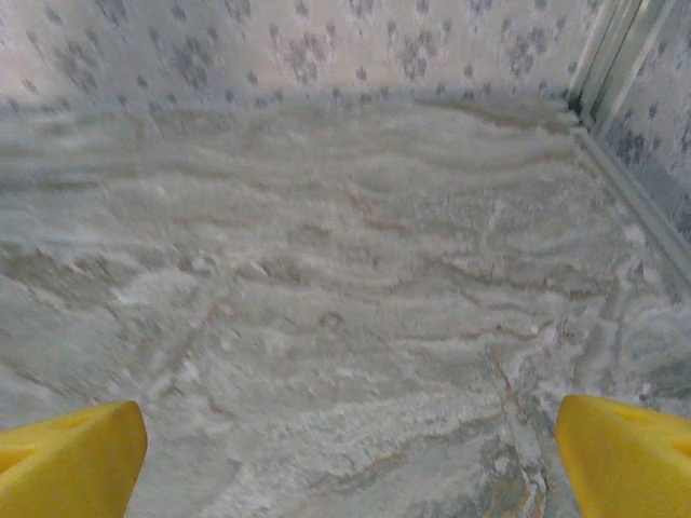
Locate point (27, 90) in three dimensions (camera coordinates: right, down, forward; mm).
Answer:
(-329, -174, 430)

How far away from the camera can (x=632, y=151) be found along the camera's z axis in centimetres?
41.9

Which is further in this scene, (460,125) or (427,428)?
(460,125)

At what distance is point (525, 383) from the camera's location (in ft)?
0.77

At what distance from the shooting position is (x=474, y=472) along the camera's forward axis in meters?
0.20

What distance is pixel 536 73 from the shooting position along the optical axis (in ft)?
1.48

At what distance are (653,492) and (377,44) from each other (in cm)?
43.4

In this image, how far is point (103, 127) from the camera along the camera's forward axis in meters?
0.41

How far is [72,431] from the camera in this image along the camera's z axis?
0.08 metres

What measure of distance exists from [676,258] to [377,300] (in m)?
0.22

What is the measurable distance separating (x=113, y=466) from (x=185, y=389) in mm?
160

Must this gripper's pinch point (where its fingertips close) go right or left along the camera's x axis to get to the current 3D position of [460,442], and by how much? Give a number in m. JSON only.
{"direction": "right", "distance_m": 0.057}

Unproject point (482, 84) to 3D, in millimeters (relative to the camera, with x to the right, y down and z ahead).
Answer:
(147, -190, 456)

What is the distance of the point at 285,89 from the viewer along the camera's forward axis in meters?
0.45

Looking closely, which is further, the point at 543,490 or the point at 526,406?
the point at 526,406

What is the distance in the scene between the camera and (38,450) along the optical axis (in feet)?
0.23

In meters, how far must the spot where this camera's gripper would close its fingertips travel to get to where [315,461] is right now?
0.13

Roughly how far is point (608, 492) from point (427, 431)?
14.8cm

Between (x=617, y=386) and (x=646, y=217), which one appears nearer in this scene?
(x=617, y=386)

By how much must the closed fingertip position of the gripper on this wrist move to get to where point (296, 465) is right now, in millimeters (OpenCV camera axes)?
(-26, 66, 114)

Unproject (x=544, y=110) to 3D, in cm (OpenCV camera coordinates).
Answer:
(20.2, -15.2, 42.7)

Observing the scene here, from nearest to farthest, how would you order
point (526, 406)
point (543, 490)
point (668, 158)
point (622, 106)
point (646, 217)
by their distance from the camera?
point (543, 490) → point (526, 406) → point (646, 217) → point (668, 158) → point (622, 106)

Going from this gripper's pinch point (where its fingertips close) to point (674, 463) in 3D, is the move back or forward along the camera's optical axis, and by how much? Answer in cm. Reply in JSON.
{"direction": "back", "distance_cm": 3.1}

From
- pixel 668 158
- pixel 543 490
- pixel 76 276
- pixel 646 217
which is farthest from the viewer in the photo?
pixel 668 158

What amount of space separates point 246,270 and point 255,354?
6.6 centimetres

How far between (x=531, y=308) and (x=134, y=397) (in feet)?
0.79

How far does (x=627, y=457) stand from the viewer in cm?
7.2
